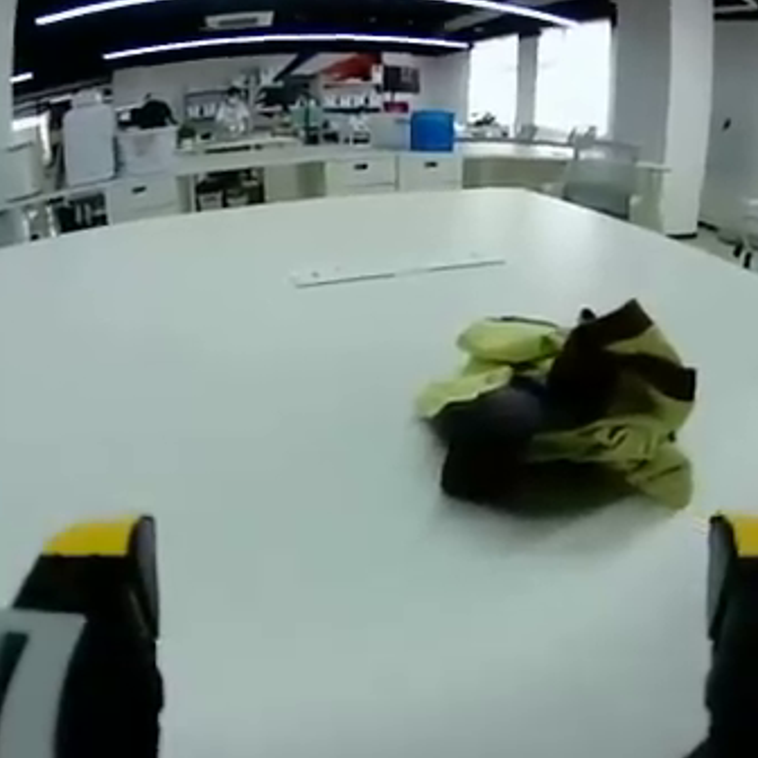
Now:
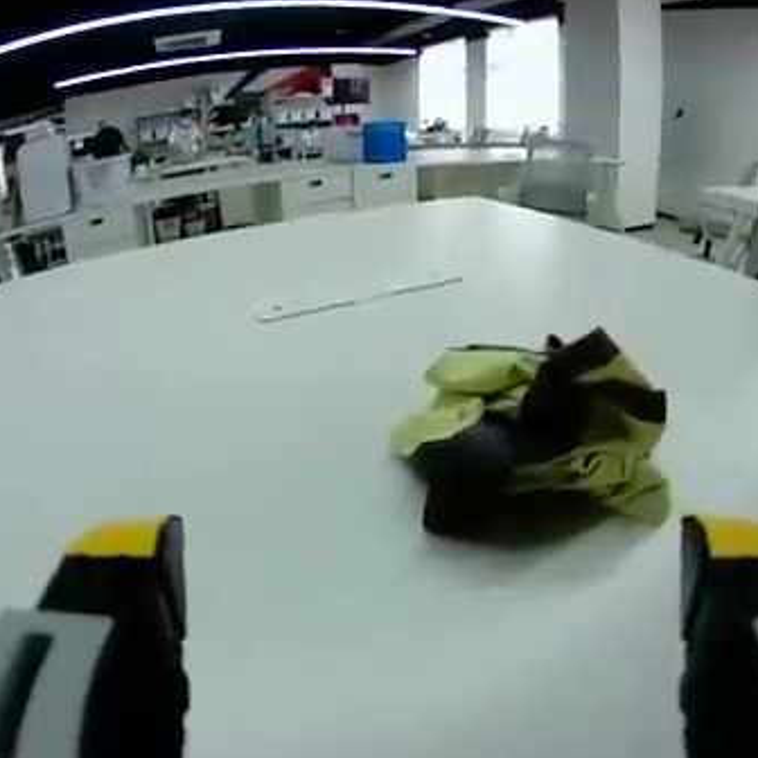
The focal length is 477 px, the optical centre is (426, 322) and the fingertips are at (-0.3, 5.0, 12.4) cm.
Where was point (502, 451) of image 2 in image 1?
[527, 415]
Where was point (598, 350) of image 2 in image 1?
[631, 321]
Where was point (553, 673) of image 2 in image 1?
[563, 645]
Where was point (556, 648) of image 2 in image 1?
[567, 620]
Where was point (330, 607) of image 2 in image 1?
[339, 562]
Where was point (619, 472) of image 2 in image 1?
[643, 448]
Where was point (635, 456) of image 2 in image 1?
[660, 435]
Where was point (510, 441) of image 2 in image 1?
[537, 406]
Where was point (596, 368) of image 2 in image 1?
[627, 339]
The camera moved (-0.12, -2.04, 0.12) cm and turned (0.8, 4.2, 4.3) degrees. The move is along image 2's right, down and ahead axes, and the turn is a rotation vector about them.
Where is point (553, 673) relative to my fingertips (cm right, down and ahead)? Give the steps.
Same point in image 1: (563, 645)
Lens distortion: too large to triangulate
Depth ≈ 17.2 cm
Right of the camera ≈ 5.9 cm
Down from the camera ≈ 16.3 cm
Offset = (right, down, depth) - fingertips = (5.9, 16.3, 17.2) - (-0.3, 5.0, 12.4) = (6.2, 11.3, 4.8) cm
Is that point where the fingertips would close? no
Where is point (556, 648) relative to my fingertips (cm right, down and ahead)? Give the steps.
Same point in image 1: (567, 620)
Lens distortion: too large to triangulate
Depth ≈ 18.5 cm
Right of the camera ≈ 6.3 cm
Down from the camera ≈ 15.8 cm
Offset = (right, down, depth) - fingertips = (6.3, 15.8, 18.5) - (-0.3, 5.0, 12.4) = (6.6, 10.8, 6.1) cm
Is that point where the fingertips would close? no
